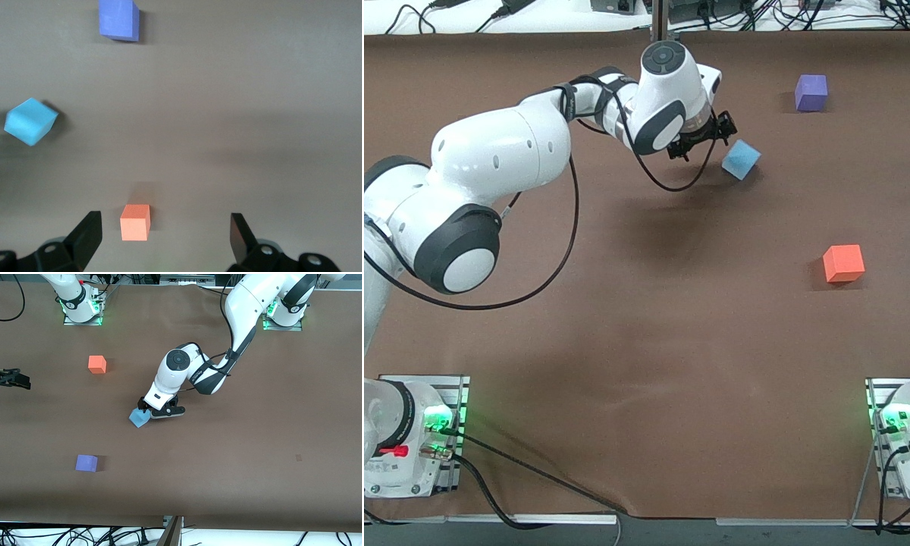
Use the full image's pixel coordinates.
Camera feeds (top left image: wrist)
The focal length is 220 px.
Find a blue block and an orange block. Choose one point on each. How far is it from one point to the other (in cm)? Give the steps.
Blue block: pixel (31, 121), depth ≈ 42.6 cm
Orange block: pixel (136, 222), depth ≈ 51.3 cm
Offset across the image ≈ 29.8 cm
Depth offset = 51.3 − 42.6 = 8.7 cm
Straight-line distance = √(offset across the image² + depth offset²) = √(29.8² + 8.7²) = 31.0 cm
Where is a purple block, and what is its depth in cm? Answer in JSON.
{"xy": [118, 20], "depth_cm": 38.7}
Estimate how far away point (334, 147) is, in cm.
52.0
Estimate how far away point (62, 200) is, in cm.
56.0
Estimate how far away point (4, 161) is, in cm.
52.8
